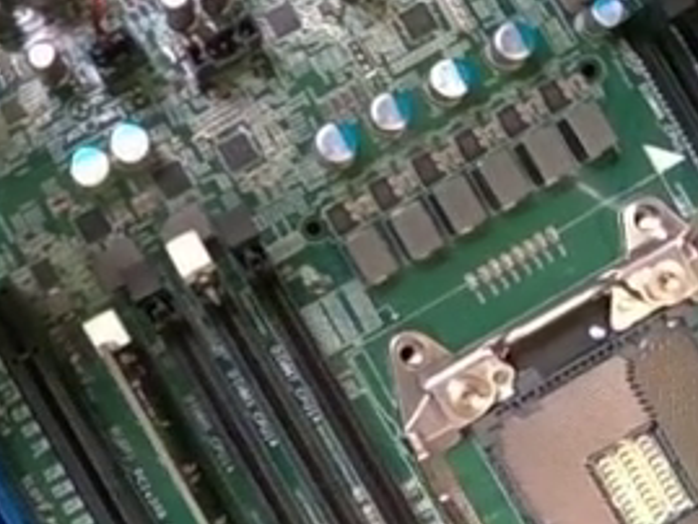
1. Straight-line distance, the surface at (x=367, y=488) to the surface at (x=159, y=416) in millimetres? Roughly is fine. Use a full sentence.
The surface at (x=367, y=488) and the surface at (x=159, y=416) are 45 mm apart.
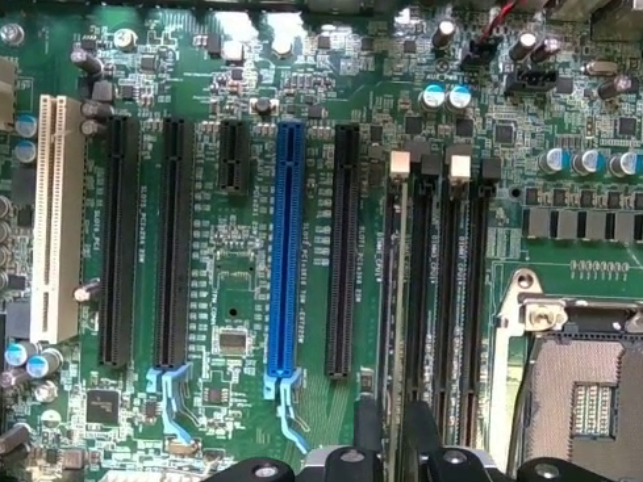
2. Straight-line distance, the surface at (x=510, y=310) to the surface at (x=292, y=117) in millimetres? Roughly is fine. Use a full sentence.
The surface at (x=510, y=310) and the surface at (x=292, y=117) are 108 mm apart.
